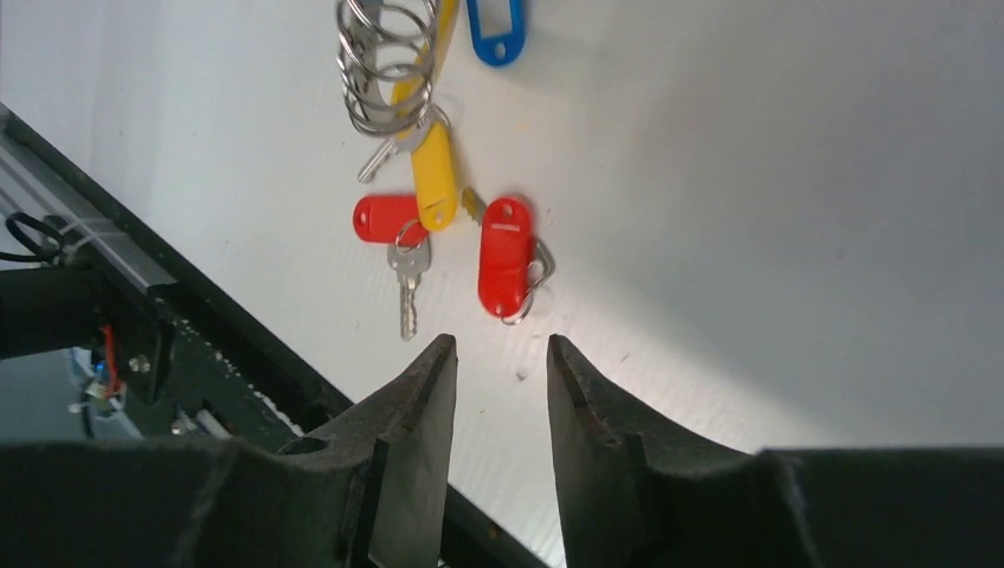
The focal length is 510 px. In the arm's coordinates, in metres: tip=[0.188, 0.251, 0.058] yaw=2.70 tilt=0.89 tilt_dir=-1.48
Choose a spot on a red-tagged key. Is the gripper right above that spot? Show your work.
Red-tagged key: at (385, 213)
Going straight down, the gripper lands at: (580, 308)
Gap right in the picture ≈ -0.098 m
Gap up in the picture ≈ 0.036 m
Picture right, in the arm's axes = (cos(yaw), sin(yaw)) = (cos(2.70), sin(2.70)) = (-0.904, 0.427)
Picture up, in the arm's axes = (-sin(yaw), cos(yaw)) = (-0.427, -0.904)
Move = gap right * picture right + gap up * picture up = -0.098 * (-0.904, 0.427) + 0.036 * (-0.427, -0.904) = (0.073, -0.074) m
New position = tip + move = (0.188, 0.251) + (0.073, -0.074) = (0.261, 0.177) m
Distance to move = sqrt(0.073^2 + (-0.074)^2) = 0.104 m
Lined up (within 0.02 m)? 0.104 >= 0.02, so no
